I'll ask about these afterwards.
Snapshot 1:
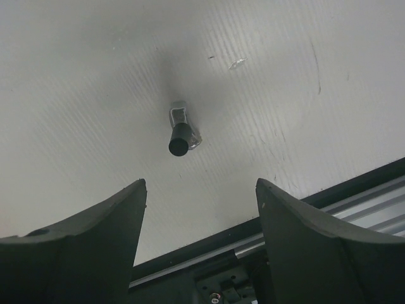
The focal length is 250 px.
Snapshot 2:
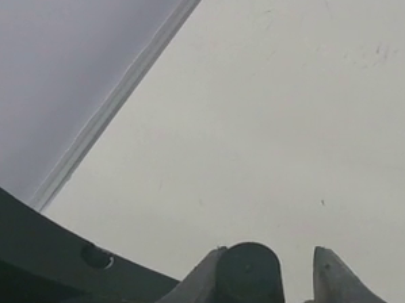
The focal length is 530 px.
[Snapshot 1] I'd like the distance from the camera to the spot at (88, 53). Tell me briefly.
Somewhere near 212 mm.
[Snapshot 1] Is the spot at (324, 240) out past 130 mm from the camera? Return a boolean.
False
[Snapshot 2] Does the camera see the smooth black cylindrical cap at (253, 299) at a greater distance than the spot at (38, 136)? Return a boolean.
False
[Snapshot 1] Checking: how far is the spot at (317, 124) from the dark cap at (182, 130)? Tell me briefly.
Approximately 141 mm.
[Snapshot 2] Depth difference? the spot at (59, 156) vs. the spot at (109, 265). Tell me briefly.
Around 550 mm deeper.
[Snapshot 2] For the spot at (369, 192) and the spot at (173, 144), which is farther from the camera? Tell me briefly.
The spot at (173, 144).
